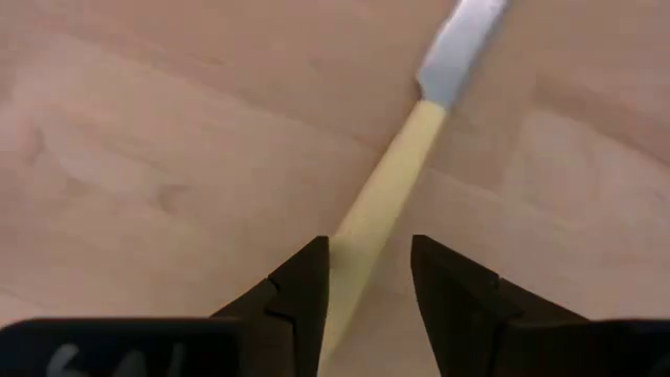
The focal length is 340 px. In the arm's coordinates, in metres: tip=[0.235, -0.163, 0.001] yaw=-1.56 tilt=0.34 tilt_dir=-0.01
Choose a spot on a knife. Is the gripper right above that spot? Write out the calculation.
Knife: pixel (393, 183)
Spot straight below the gripper: (367, 245)
Offset right in the picture ≈ 0.008 m
Offset up in the picture ≈ 0.021 m
Picture right, in the arm's axes = (cos(yaw), sin(yaw)) = (cos(-1.56), sin(-1.56)) = (0.011, -1.000)
Picture up, in the arm's axes = (-sin(yaw), cos(yaw)) = (1.000, 0.011)
Move = offset right · picture right + offset up · picture up = 0.008 · (0.011, -1.000) + 0.021 · (1.000, 0.011) = (0.021, -0.008) m
New position = tip + move = (0.235, -0.163) + (0.021, -0.008) = (0.256, -0.171) m
Length of the move = √(0.021² + (-0.008)²) = 0.022 m
Lined up (within 0.02 m)? 0.022 ≥ 0.02, so no
